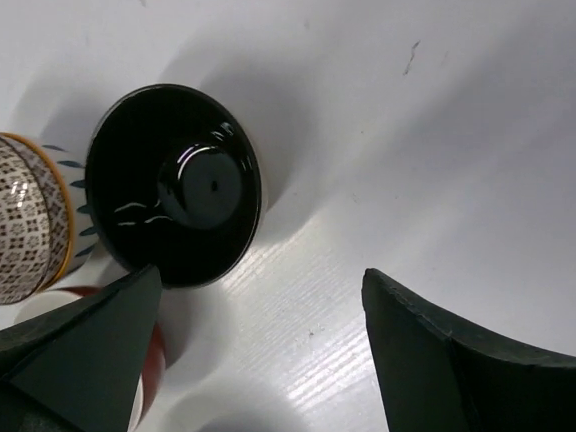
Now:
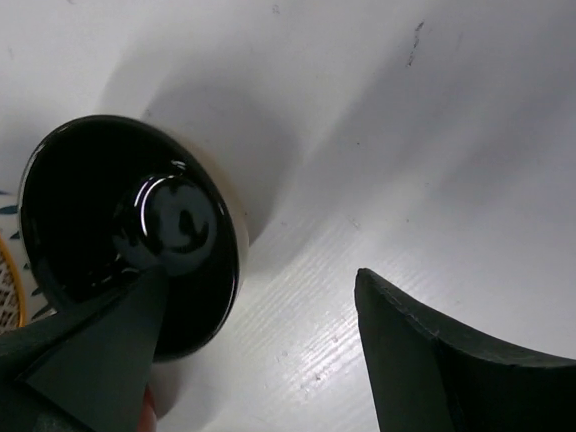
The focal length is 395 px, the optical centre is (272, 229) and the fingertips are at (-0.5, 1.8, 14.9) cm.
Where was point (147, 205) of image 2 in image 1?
[185, 167]
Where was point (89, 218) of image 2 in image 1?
[138, 173]
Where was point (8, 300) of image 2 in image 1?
[62, 233]
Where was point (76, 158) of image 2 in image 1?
[139, 120]
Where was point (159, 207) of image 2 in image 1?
[195, 170]
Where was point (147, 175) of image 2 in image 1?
[192, 142]
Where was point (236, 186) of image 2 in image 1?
[264, 158]
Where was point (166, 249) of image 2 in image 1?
[195, 206]
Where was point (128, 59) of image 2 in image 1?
[184, 53]
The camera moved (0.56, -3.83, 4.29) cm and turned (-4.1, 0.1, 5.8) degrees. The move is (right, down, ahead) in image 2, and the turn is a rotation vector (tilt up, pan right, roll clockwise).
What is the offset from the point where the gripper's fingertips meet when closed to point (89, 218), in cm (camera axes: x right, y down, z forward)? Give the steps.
Same point in image 1: (138, 173)
Lens distortion: small
With the camera's turn undone = (138, 173) rotated by (4.1, -0.1, -5.8) degrees = (129, 158)
Parallax in y = 158 − 218 = -60 px
Pixels from centre = 158 − 229 = -71 px
Depth = (focal length × move down − pixels from centre × move ahead) ÷ parallax = (395 × (-3.83) − (-71) × 4.29) ÷ (-60) = (-1512.85 − (-304.59)) ÷ (-60) = -1208.26 ÷ (-60) = 20.1 cm
Right of the camera = (x − centre x) × depth ÷ focal length = (89 − 272) × 20.1 ÷ 395 = -9.3 cm
Down from the camera = (y − centre y) × depth ÷ focal length = (218 − 229) × 20.1 ÷ 395 = -0.6 cm
From the fingertips = (right, down, depth) − fingertips = (-9.3, -0.6, 20.1) − (-0.5, 1.8, 14.9) = (-8.8, -2.4, 5.2) cm
Between the fingers? no
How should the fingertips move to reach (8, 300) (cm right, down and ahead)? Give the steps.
Same point in image 1: (62, 233)
Lens distortion: small
With the camera's turn undone = (62, 233) rotated by (4.1, -0.1, -5.8) degrees = (61, 226)
Parallax in y = 226 − 300 = -74 px
Pixels from centre = 226 − 229 = -3 px
Depth = (focal length × move down − pixels from centre × move ahead) ÷ parallax = (395 × (-3.83) − (-3) × 4.29) ÷ (-74) = (-1512.85 − (-12.87)) ÷ (-74) = -1499.98 ÷ (-74) = 20.3 cm
Right of the camera ≈ -13.8 cm
Down from the camera ≈ 3.7 cm
From the fingertips = (right, down, depth) − fingertips = (-13.8, 3.7, 20.3) − (-0.5, 1.8, 14.9) = (-13.3, 1.9, 5.4) cm
Between the fingers? no
